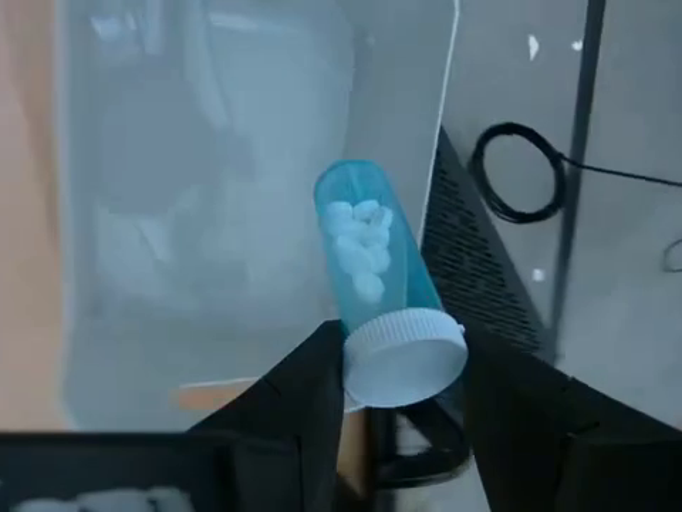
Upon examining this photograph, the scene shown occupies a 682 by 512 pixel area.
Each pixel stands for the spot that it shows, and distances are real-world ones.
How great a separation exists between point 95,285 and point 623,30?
5.423 ft

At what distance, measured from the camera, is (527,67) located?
1.267 meters

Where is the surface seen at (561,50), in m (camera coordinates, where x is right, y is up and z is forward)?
(0.632, 0.587, 1.298)

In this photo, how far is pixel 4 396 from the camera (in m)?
0.228

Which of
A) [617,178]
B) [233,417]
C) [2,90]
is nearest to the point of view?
[233,417]

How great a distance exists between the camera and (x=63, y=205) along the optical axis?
21.5 cm

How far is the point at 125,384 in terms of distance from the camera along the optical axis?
248 millimetres

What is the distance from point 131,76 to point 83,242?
81 millimetres

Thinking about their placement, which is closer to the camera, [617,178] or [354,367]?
[354,367]

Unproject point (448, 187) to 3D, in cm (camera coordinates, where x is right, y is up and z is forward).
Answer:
(14.5, 9.3, 61.9)

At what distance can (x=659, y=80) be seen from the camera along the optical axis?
1489mm

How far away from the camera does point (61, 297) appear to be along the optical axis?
0.226 m

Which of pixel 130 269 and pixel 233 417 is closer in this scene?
pixel 233 417

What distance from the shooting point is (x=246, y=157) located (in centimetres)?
23.8

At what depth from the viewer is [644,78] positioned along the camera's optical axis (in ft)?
4.784

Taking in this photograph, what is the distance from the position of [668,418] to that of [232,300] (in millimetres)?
2615

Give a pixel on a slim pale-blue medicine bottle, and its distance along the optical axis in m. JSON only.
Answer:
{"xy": [368, 256], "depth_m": 0.106}

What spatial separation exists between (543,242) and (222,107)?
144.8cm
